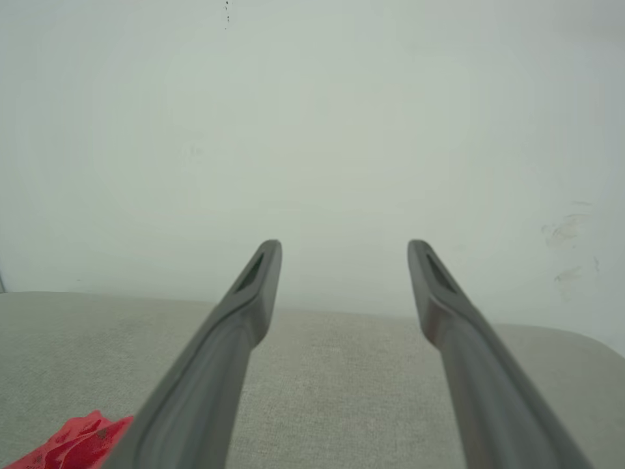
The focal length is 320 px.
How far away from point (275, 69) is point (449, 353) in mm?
634

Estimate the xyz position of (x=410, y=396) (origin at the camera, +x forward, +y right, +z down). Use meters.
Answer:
(0.327, 0.103, 0.171)

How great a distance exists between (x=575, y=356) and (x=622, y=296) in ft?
1.038

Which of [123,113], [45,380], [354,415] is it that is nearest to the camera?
[354,415]

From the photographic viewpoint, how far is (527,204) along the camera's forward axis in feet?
1.837

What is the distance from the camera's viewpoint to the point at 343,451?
27.2 cm

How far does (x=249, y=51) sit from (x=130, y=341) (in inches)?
20.85

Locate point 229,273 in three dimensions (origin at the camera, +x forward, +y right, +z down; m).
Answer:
(0.745, -0.189, 0.087)

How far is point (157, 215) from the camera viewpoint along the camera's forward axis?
752 mm

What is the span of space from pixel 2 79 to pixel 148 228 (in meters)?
0.483

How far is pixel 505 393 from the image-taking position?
0.058 meters

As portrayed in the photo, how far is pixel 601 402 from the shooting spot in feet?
1.017

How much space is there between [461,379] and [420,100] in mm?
581

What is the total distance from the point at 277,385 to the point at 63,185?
76.7cm

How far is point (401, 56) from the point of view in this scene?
54.1cm

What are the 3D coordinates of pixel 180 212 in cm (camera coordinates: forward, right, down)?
(73.5, -29.6, -5.0)

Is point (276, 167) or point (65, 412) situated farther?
point (276, 167)

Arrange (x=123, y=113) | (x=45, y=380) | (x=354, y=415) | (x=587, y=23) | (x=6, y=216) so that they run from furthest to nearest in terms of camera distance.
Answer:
(x=6, y=216)
(x=123, y=113)
(x=587, y=23)
(x=45, y=380)
(x=354, y=415)

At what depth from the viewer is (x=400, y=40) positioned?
0.534 meters

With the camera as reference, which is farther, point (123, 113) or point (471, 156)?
point (123, 113)

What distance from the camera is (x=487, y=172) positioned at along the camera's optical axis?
1.841 ft

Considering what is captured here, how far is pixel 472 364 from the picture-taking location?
0.066 metres

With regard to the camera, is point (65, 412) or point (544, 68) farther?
point (544, 68)
